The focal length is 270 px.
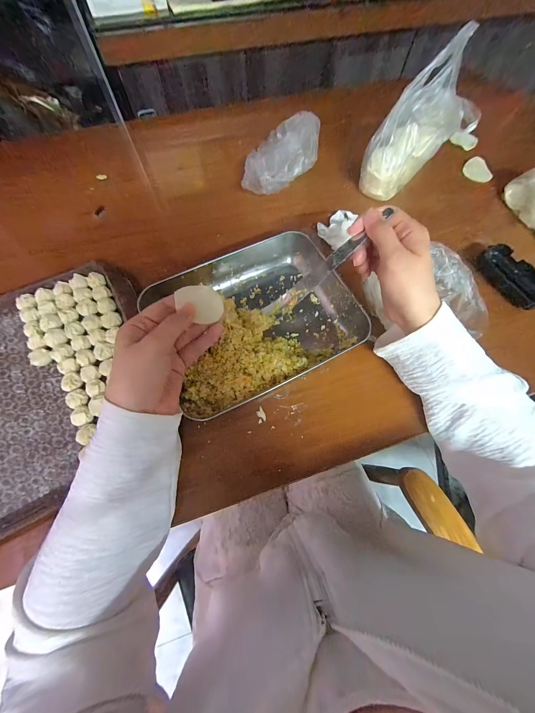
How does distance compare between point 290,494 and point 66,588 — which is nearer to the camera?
point 66,588

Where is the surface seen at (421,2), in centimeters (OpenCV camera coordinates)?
(36.1, -83.1, 62.5)

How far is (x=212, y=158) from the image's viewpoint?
2.567 ft

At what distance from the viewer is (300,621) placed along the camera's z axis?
0.254 metres

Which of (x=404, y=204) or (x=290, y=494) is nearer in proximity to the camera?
(x=404, y=204)

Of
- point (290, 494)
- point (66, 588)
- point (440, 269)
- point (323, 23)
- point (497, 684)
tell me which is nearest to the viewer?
point (497, 684)

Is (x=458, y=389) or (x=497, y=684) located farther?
(x=458, y=389)

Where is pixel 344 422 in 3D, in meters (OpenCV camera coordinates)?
(0.097, 0.083, 0.334)

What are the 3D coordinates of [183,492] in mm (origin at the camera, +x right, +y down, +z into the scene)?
(-93, 150, 293)

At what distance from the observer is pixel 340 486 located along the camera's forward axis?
50.2cm

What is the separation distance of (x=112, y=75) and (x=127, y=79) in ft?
0.107

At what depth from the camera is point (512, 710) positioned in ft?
0.511

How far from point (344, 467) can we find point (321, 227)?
0.439m

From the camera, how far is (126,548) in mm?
238

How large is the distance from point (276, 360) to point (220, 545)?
396mm

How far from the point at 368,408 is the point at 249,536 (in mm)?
354

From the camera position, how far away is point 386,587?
264 mm

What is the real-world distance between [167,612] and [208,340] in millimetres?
1376

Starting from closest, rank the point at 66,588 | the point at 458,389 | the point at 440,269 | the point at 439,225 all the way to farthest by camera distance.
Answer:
1. the point at 66,588
2. the point at 458,389
3. the point at 440,269
4. the point at 439,225

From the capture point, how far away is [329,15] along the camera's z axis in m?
0.621

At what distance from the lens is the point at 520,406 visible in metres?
0.283

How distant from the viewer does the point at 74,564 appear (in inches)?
8.46

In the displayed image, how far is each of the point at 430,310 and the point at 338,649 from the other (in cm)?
30.6
